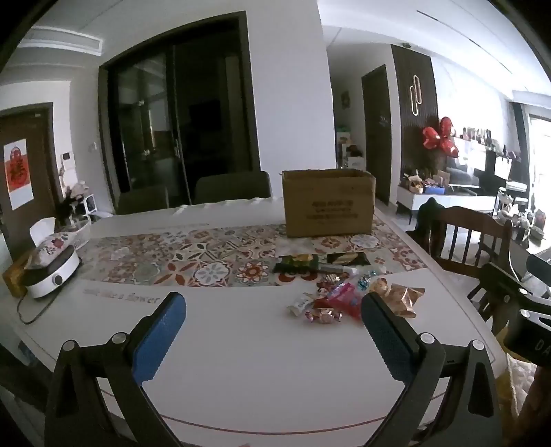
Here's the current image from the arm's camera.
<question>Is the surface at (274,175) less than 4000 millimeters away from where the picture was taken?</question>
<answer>yes</answer>
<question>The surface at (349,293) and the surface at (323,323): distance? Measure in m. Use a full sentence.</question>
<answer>The surface at (349,293) and the surface at (323,323) are 0.064 meters apart.</answer>
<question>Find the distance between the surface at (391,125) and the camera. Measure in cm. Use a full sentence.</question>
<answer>In this image, the depth of the surface at (391,125) is roughly 227.4 centimeters.</answer>
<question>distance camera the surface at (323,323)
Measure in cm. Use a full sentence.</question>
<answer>From the lens, the surface at (323,323) is about 29.0 centimeters away.</answer>
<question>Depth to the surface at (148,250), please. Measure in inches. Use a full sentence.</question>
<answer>The surface at (148,250) has a depth from the camera of 21.9 inches.</answer>
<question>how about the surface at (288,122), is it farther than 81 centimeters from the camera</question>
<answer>yes</answer>
